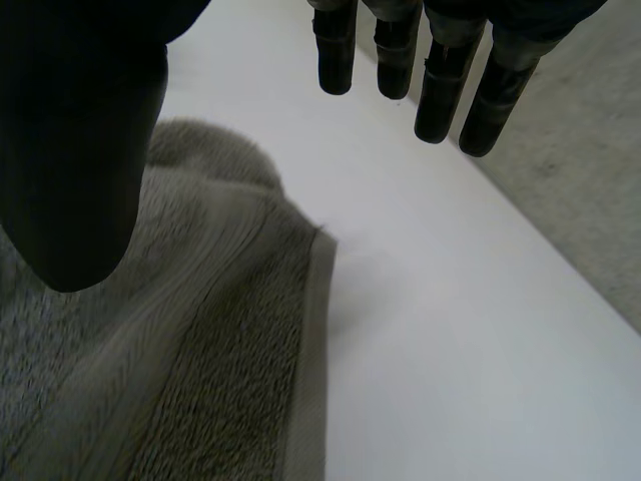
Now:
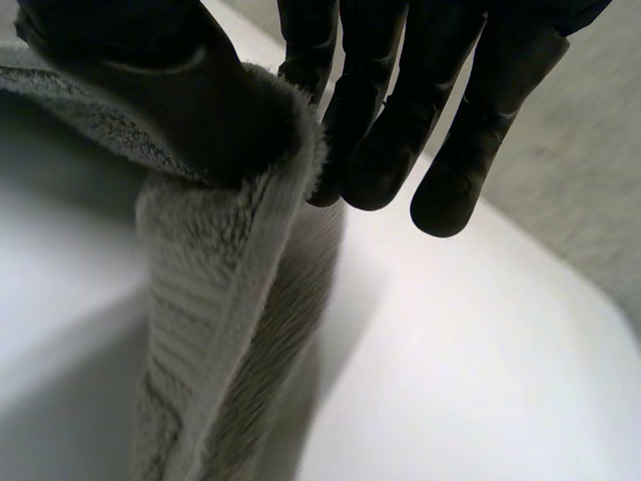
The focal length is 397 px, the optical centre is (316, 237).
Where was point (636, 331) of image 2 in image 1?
out of view
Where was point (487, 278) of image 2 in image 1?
[584, 408]
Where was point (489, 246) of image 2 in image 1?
[595, 361]
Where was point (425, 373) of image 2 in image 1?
out of view
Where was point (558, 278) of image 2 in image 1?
out of view
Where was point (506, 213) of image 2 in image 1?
[627, 317]
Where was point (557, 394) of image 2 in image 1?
out of view
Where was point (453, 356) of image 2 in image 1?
out of view
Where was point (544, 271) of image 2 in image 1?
out of view
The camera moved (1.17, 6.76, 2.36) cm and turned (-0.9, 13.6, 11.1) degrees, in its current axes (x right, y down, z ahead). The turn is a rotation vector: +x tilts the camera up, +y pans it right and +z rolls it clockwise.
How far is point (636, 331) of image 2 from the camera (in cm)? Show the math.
Same point in image 1: out of view, so can't triangulate
Depth ≈ 60.1 cm
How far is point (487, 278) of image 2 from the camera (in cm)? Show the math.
Same point in image 1: (584, 408)
Lens distortion: small
Corrected for the turn = (584, 408) rotated by (0.9, -13.6, -11.1) degrees = (486, 341)
Disparity in y = 341 − 278 = 63 px
Pixels from centre = 341 − 237 = 104 px
Depth = (focal length × move down − pixels from centre × move ahead) / disparity = (397 × 6.76 − 104 × 2.36) / 63 = (2683.72 − 245.44) / 63 = 2438.28 / 63 = 38.7 cm
